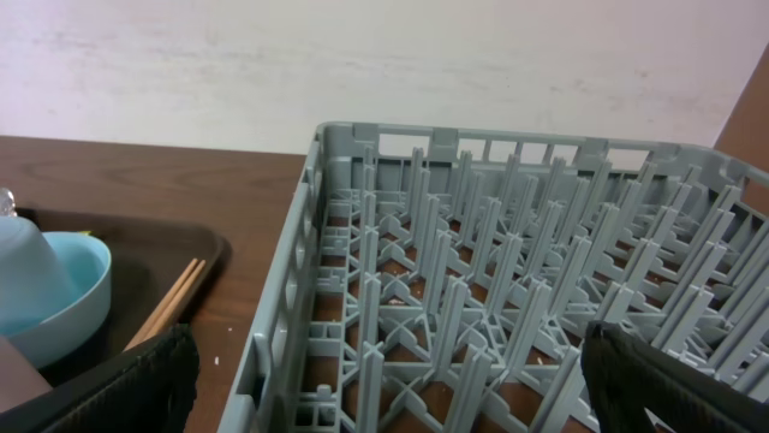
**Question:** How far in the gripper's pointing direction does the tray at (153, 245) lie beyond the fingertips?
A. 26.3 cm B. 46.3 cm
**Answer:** A. 26.3 cm

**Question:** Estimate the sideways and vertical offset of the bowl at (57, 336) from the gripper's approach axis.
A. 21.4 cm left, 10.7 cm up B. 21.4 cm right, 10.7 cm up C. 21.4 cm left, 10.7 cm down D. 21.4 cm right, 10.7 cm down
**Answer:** C. 21.4 cm left, 10.7 cm down

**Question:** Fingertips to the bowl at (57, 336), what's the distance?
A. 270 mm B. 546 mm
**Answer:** A. 270 mm

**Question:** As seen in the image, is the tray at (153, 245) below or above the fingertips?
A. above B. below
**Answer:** A. above

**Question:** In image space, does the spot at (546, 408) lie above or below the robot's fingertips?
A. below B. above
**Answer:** A. below

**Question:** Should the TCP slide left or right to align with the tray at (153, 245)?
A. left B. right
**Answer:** A. left

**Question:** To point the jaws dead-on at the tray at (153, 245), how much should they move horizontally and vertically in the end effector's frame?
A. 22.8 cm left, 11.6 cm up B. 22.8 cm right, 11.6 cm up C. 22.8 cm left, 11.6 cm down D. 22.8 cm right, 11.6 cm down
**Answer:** C. 22.8 cm left, 11.6 cm down

